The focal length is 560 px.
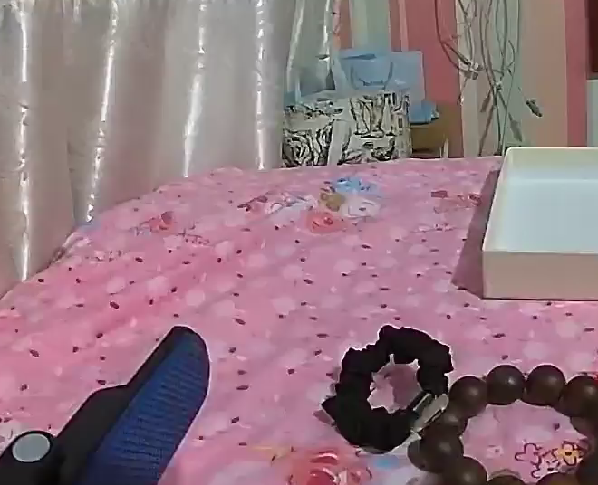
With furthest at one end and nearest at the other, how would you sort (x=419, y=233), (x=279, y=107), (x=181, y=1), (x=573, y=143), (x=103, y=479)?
(x=573, y=143), (x=279, y=107), (x=181, y=1), (x=419, y=233), (x=103, y=479)

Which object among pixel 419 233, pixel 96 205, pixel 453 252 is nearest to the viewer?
pixel 453 252

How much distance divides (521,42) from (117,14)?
89.4 centimetres

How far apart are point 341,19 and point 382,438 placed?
1.14 metres

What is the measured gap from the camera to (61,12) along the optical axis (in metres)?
0.46

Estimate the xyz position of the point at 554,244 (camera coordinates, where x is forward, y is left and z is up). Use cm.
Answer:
(38.2, -18.6, -0.4)

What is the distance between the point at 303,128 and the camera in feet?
2.83

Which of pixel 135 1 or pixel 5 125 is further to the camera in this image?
pixel 135 1

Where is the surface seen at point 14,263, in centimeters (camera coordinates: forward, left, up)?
(45.3, 25.6, -2.5)

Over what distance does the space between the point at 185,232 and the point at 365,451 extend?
300 millimetres

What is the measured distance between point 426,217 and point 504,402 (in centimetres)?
24.4

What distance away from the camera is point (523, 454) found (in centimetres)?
21.2

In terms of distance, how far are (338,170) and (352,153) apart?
0.27 m

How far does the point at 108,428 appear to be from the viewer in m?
0.08

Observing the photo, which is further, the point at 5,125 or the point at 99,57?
the point at 99,57

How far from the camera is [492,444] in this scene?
223 millimetres

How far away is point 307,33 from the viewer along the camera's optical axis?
3.966 feet

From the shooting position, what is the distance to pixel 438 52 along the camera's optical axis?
45.52 inches

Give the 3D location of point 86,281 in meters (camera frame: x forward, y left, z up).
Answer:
(0.415, 0.167, -0.033)

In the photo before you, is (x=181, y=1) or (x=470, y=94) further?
(x=470, y=94)

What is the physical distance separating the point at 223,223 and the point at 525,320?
0.28m

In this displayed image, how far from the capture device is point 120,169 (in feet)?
1.99

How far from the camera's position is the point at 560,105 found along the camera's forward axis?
1.11 m
